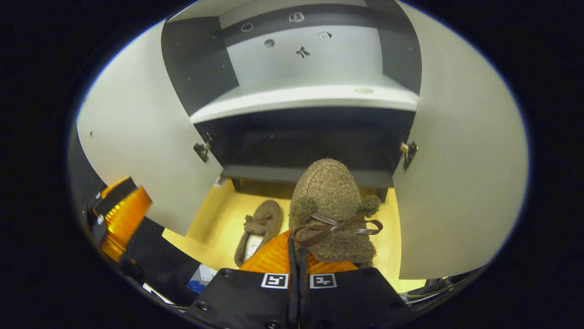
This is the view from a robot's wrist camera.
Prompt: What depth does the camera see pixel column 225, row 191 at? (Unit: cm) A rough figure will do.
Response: 53 centimeters

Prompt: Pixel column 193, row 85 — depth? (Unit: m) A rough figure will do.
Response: 0.29 meters

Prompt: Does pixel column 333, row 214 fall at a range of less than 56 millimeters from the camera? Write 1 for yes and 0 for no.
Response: 0

